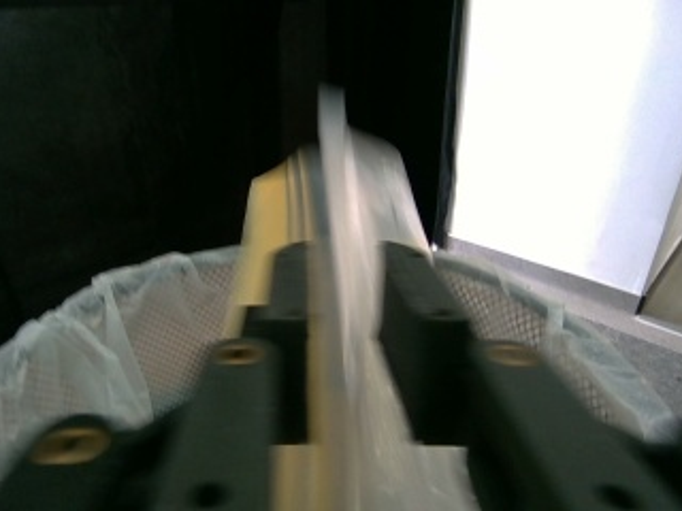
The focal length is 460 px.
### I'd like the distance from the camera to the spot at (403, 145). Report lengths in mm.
About 1626 millimetres.

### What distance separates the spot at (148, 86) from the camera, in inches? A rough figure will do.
Its depth is about 42 inches.

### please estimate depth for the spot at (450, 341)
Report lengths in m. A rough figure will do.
Somewhere near 0.08 metres.

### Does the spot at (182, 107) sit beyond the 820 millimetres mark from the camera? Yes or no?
Yes.

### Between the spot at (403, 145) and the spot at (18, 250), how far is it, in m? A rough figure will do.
~1.20 metres

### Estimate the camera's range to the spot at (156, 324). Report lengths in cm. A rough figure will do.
It's about 23 centimetres away.

